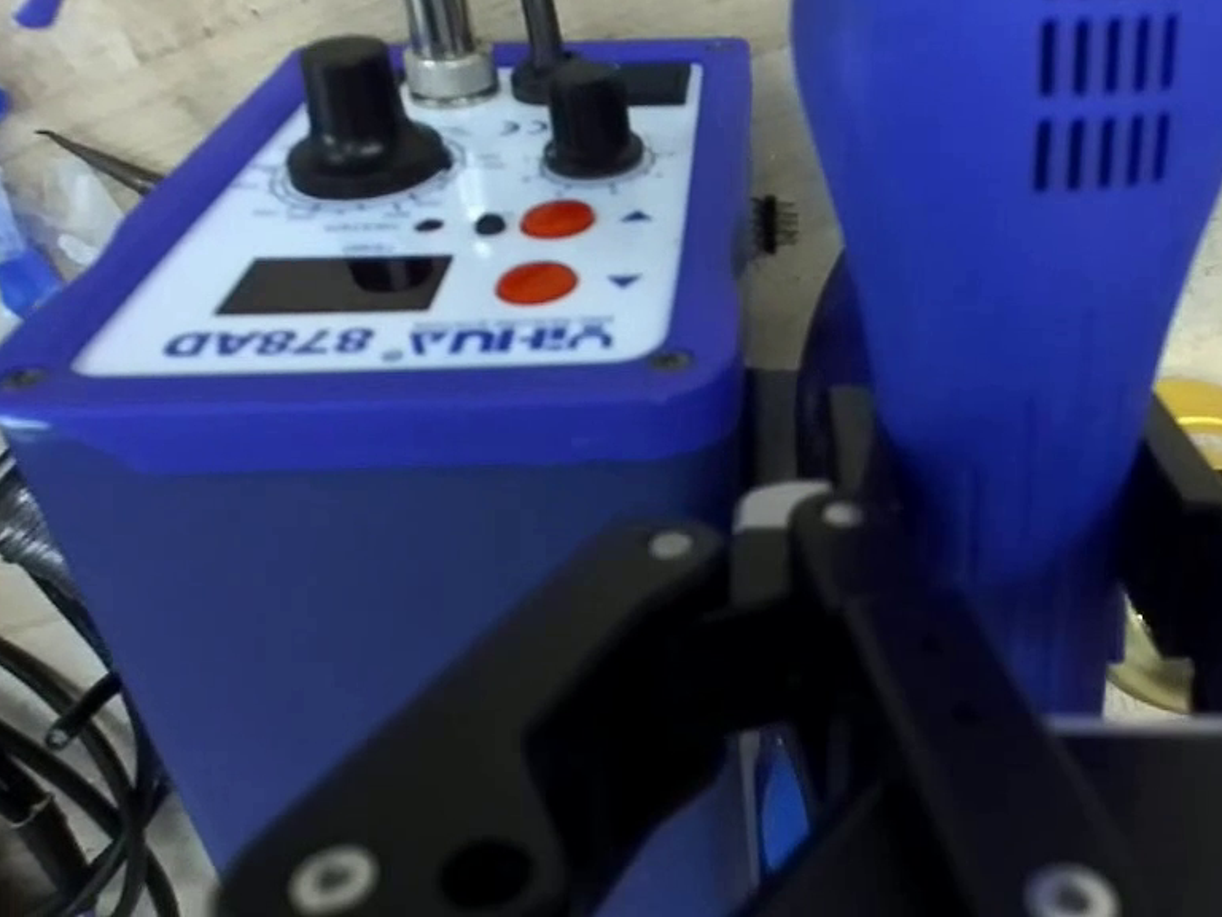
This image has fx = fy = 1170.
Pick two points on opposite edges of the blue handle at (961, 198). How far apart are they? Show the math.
Real size ≈ 4.4 cm
Opposite edges: (823, 164), (1191, 256)
Apparent size = sqrt((1191 - 823)^2 + (256 - 164)^2) = 379 px
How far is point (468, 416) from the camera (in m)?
0.14
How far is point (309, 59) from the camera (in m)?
0.19
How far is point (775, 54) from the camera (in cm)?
26.2
